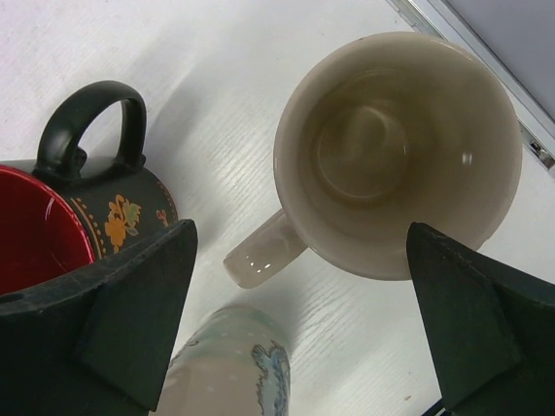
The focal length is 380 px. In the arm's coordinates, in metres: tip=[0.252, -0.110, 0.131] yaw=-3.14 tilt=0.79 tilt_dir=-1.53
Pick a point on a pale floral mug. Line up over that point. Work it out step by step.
Pale floral mug: at (233, 366)
Going straight down, the gripper lands at: (301, 229)
Gap right in the picture ≈ -0.038 m
Gap up in the picture ≈ -0.085 m
Picture right, in the arm's axes = (cos(yaw), sin(yaw)) = (cos(-3.14), sin(-3.14)) = (-1.000, -0.002)
Picture up, in the arm's axes = (-sin(yaw), cos(yaw)) = (0.002, -1.000)
Move = gap right · picture right + gap up · picture up = -0.038 · (-1.000, -0.002) + (-0.085) · (0.002, -1.000) = (0.038, 0.085) m
New position = tip + move = (0.252, -0.110) + (0.038, 0.085) = (0.290, -0.025) m
Distance to move = √(0.038² + 0.085²) = 0.093 m
Lined up before moving (within 0.02 m)? 0.093 ≥ 0.02, so no
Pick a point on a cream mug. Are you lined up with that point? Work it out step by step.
Cream mug: at (394, 149)
Going straight down, the gripper lands at: (301, 229)
Gap right in the picture ≈ 0.059 m
Gap up in the picture ≈ 0.032 m
Picture right, in the arm's axes = (cos(yaw), sin(yaw)) = (cos(-3.14), sin(-3.14)) = (-1.000, -0.002)
Picture up, in the arm's axes = (-sin(yaw), cos(yaw)) = (0.002, -1.000)
Move = gap right · picture right + gap up · picture up = 0.059 · (-1.000, -0.002) + 0.032 · (0.002, -1.000) = (-0.059, -0.032) m
New position = tip + move = (0.252, -0.110) + (-0.059, -0.032) = (0.193, -0.142) m
Distance to move = √((-0.059)² + (-0.032)²) = 0.067 m
Lined up (within 0.02 m)? 0.067 ≥ 0.02, so no
